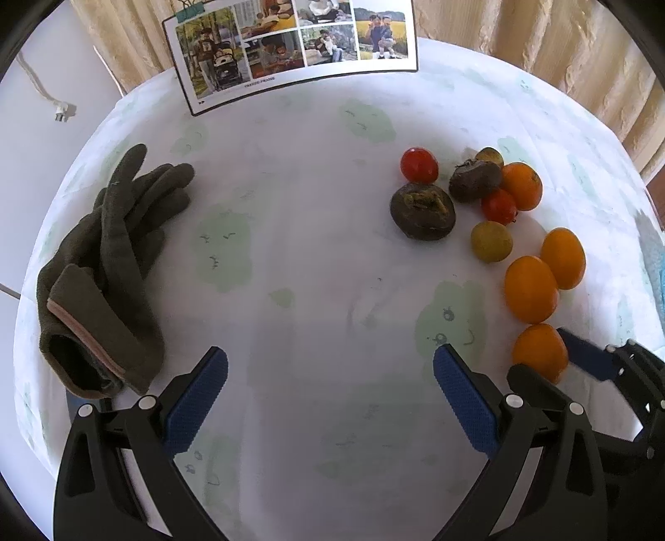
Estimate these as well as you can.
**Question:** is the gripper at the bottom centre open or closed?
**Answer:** The gripper is open, with its jaws spread apart.

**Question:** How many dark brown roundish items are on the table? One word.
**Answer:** Two

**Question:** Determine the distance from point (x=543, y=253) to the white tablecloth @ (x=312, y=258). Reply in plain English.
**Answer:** Just about 0.165 metres.

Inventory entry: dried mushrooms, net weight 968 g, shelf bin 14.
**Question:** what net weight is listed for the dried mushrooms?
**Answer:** The listed net weight is 968 g.

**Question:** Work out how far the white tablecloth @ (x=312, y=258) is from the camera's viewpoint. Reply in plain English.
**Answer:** Close to 0.155 metres.

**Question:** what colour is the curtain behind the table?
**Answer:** Beige / cream

